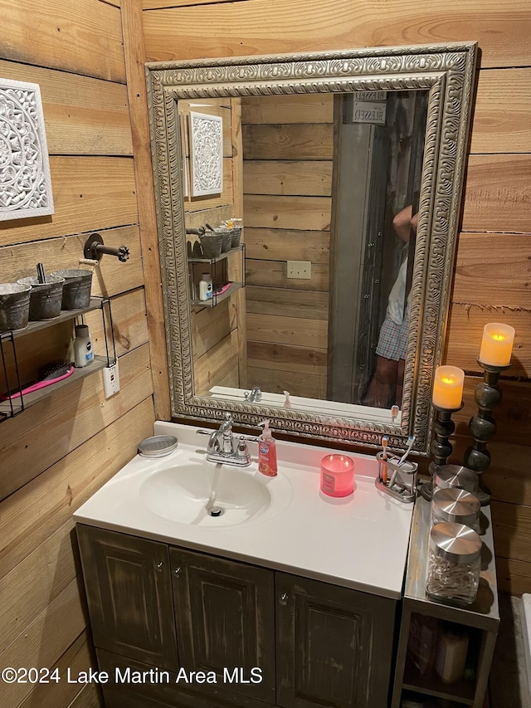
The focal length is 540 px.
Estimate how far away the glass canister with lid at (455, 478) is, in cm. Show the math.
Endpoints: (433, 478), (478, 479)
Real size ≈ 11.7 cm
Size in pixels = sqrt((478 - 433)^2 + (479 - 478)^2) = 45 px
Distance from the camera = focal length * real size / size in pixels = 540 * 11.7 / 45 = 140.4 cm
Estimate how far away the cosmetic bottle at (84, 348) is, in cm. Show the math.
Endpoints: (81, 323), (84, 367)
Real size ≈ 10.5 cm
Size in pixels = sqrt((84 - 81)^2 + (367 - 323)^2) = 44 px
Distance from the camera = focal length * real size / size in pixels = 540 * 10.5 / 44 = 128.9 cm
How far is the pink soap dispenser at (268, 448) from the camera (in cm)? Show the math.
Endpoints: (267, 420), (267, 476)
Real size ≈ 16.5 cm
Size in pixels = 476 - 420 = 56 px
Distance from the camera = focal length * real size / size in pixels = 540 * 16.5 / 56 = 159.1 cm
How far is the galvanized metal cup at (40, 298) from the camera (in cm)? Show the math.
Endpoints: (17, 281), (63, 281)
Real size ≈ 9.4 cm
Size in pixels = 63 - 17 = 46 px
Distance from the camera = focal length * real size / size in pixels = 540 * 9.4 / 46 = 110.3 cm
